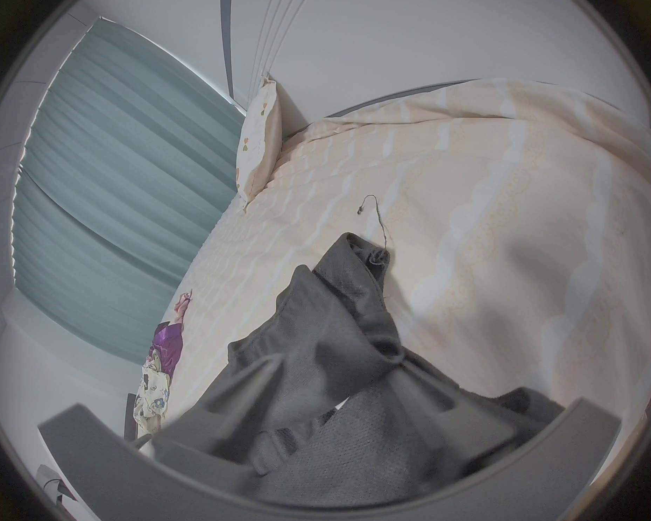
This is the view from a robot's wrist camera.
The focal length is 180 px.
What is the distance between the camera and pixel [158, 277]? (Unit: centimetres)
132.5 centimetres
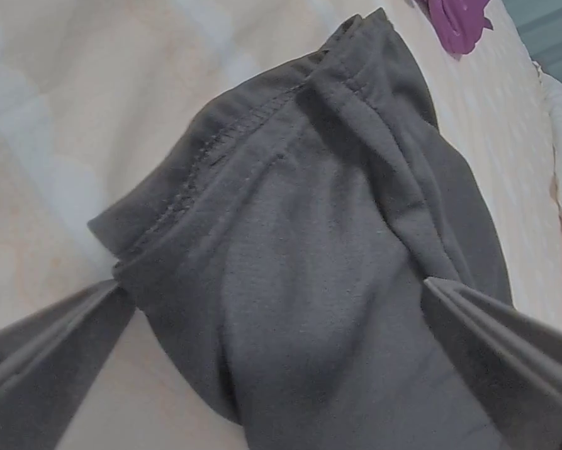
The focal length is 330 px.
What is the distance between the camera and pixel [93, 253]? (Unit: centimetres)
8.1 centimetres
